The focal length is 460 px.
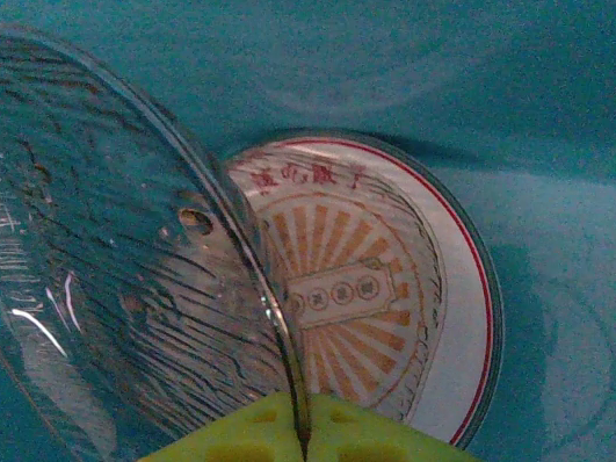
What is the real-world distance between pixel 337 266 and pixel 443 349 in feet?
0.203

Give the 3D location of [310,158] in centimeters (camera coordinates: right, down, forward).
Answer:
(0.1, -3.5, 22.4)

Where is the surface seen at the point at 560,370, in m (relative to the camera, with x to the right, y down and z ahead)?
(0.112, 0.062, 0.200)

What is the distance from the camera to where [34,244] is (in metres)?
0.133

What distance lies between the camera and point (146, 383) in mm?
133

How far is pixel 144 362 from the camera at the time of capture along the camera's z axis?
13.1cm

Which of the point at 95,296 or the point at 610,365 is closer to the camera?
the point at 95,296

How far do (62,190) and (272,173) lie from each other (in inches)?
4.81

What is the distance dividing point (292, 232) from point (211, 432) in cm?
16.3

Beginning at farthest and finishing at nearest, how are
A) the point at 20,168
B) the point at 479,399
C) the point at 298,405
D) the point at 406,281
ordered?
1. the point at 406,281
2. the point at 479,399
3. the point at 20,168
4. the point at 298,405

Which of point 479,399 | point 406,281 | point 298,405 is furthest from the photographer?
point 406,281

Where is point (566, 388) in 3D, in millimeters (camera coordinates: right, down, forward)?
(114, 69, 198)

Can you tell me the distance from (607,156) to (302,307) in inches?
5.83

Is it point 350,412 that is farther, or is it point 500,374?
point 500,374

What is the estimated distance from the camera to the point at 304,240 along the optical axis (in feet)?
0.749

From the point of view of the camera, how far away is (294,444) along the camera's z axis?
6.8 centimetres

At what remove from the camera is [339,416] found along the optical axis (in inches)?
3.14

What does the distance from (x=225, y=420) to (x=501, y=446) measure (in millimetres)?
178

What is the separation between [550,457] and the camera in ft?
0.648

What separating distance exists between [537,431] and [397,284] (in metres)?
0.090

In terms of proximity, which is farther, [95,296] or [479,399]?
[479,399]

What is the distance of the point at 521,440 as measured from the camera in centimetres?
20.2

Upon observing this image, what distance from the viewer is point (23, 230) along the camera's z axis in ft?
0.435
